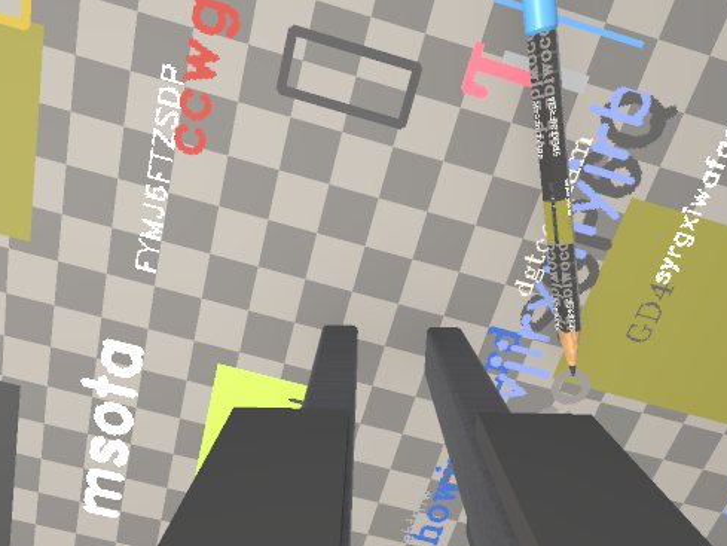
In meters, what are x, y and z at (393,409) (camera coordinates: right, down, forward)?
(0.010, 0.048, 0.153)

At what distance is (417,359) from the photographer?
0.15 m

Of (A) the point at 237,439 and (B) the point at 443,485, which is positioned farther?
(B) the point at 443,485

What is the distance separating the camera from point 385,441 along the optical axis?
0.513 feet

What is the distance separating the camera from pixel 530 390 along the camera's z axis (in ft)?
0.49

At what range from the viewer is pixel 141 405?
6.06 inches

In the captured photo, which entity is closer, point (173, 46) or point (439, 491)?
point (173, 46)

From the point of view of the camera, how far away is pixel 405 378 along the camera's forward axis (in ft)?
0.49

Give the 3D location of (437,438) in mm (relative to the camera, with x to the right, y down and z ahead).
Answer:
(27, 59, 156)

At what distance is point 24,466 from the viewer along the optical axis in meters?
0.16

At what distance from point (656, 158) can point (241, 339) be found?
0.14 metres

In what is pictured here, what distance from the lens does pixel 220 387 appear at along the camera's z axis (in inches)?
5.97

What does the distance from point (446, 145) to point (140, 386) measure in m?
0.13

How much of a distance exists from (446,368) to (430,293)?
0.04m

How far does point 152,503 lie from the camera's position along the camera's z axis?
0.17m

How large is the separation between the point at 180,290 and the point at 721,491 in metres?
0.21

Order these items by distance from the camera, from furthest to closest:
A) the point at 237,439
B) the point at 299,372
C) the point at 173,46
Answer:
the point at 299,372 → the point at 173,46 → the point at 237,439
